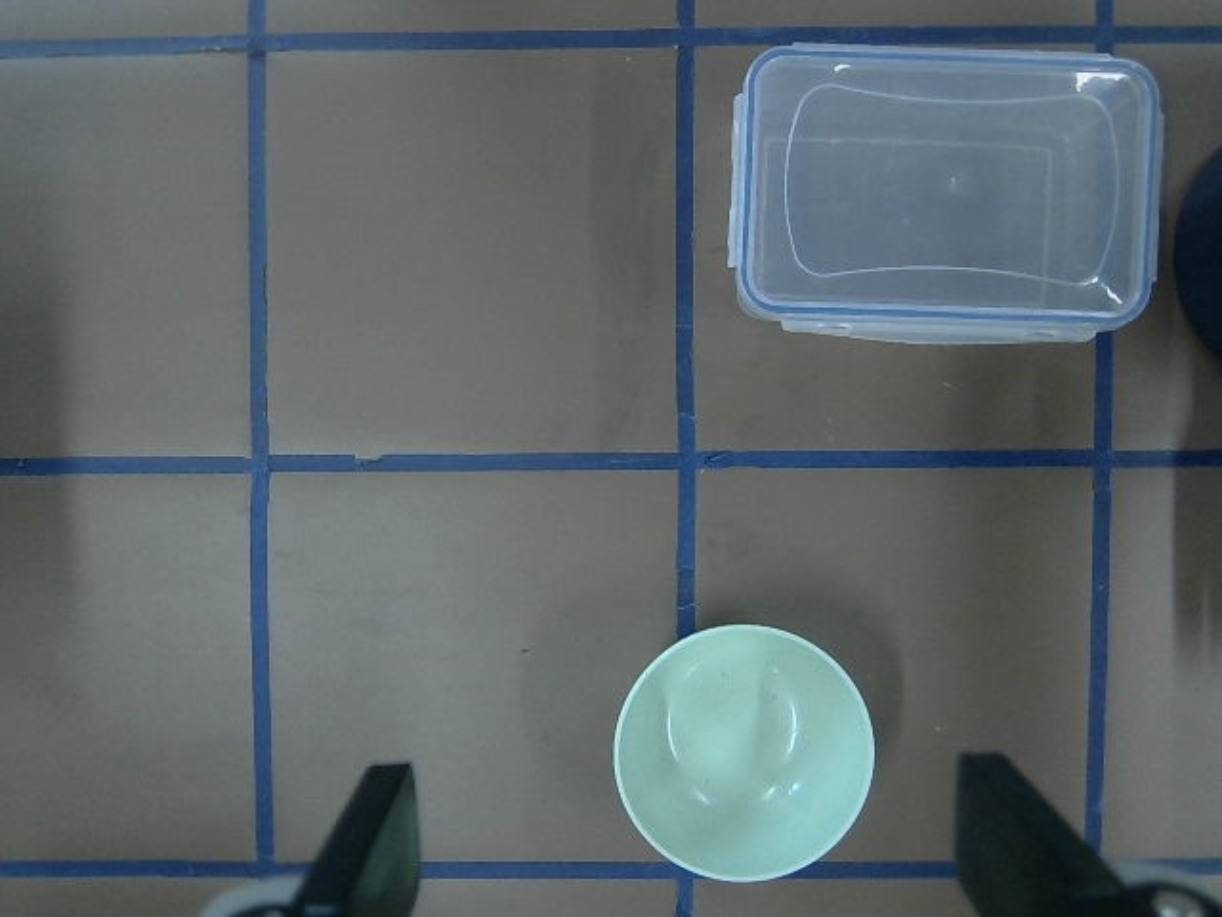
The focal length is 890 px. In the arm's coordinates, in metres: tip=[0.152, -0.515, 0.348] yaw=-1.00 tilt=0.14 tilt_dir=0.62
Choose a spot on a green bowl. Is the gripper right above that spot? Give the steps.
Green bowl: pixel (745, 736)
Where the gripper would land: (643, 576)
Gap right in the image ≈ 0.055 m
Gap up in the image ≈ -0.091 m
Image right, in the arm's axes = (cos(yaw), sin(yaw)) = (cos(-1.00), sin(-1.00)) = (0.540, -0.841)
Image up, in the arm's axes = (-sin(yaw), cos(yaw)) = (0.841, 0.540)
Move = gap right × image right + gap up × image up = 0.055 × (0.540, -0.841) + (-0.091) × (0.841, 0.540) = (-0.047, -0.095) m
Goal = tip + move = (0.152, -0.515) + (-0.047, -0.095) = (0.105, -0.610) m
Distance to move = √((-0.047)² + (-0.095)²) = 0.106 m
Lined up (within 0.02 m)? 0.106 ≥ 0.02, so no
